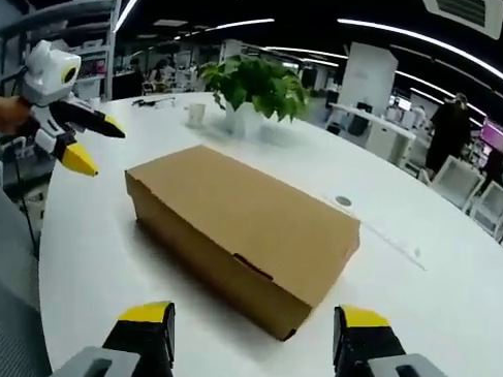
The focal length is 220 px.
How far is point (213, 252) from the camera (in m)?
0.204
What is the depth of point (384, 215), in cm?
45.9
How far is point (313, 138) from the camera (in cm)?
88.6
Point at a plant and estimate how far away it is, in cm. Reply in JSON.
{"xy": [246, 79], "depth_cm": 58.7}
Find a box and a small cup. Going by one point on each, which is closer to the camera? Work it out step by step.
Box: pixel (269, 246), depth ≈ 19.9 cm
Small cup: pixel (197, 108), depth ≈ 76.0 cm
Depths: 19.9 < 76.0
Closer: box
